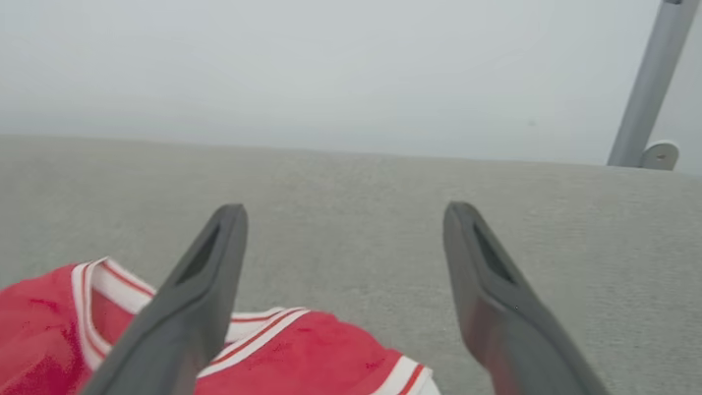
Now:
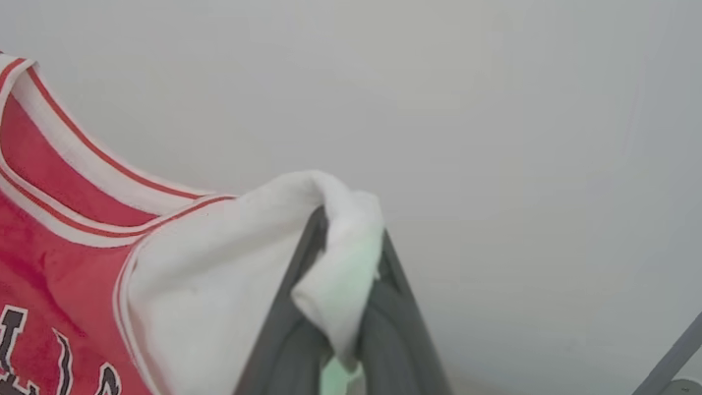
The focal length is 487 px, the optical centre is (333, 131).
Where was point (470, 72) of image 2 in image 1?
out of view
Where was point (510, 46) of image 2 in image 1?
out of view
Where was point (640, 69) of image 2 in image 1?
out of view
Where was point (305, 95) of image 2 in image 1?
out of view
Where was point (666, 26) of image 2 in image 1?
out of view
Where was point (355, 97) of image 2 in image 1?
out of view
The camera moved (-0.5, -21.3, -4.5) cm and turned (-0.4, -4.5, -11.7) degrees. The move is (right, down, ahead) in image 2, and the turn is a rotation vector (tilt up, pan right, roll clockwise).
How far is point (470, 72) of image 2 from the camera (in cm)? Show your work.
Same point in image 1: out of view, so can't triangulate
Depth by eye ≈ 47.5 cm
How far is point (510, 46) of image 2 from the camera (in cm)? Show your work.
Same point in image 1: out of view, so can't triangulate
Depth by eye ≈ 45.0 cm
